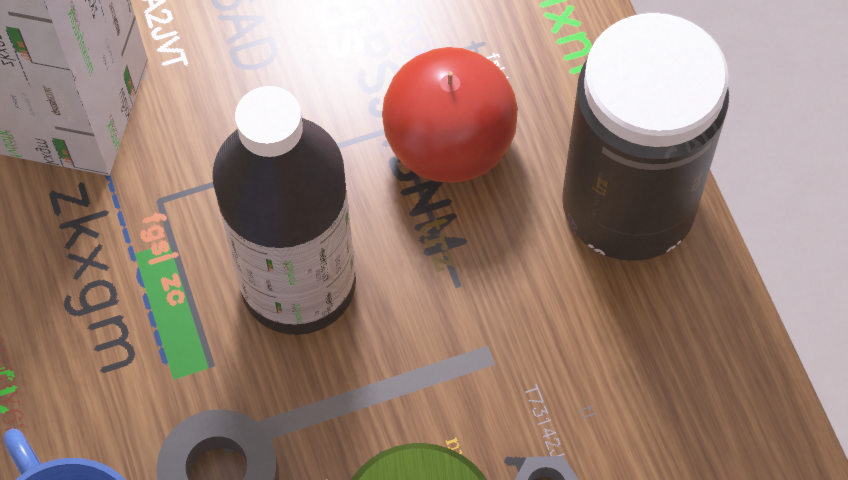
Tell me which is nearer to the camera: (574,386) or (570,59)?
(574,386)

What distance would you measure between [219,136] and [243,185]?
7.39 inches

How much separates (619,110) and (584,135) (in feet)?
0.122

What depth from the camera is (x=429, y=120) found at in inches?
37.02

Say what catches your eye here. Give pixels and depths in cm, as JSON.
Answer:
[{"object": "bottle", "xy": [285, 214], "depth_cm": 83.3}]

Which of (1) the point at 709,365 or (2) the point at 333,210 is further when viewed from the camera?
(1) the point at 709,365

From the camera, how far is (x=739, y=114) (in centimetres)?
209.0

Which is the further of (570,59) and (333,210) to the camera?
(570,59)

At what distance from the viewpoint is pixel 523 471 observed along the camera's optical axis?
904 millimetres

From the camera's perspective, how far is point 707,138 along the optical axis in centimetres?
86.3

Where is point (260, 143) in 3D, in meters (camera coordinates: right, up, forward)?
(-0.074, 0.044, 0.796)

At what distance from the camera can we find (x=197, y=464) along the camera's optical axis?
3.036ft

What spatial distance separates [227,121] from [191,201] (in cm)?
5.5

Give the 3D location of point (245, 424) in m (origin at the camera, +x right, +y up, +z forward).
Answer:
(-0.093, -0.096, 0.915)

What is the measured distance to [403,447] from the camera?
0.815 metres

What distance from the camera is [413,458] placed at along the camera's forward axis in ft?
2.660

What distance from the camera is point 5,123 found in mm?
967

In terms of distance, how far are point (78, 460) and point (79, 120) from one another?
0.658 feet
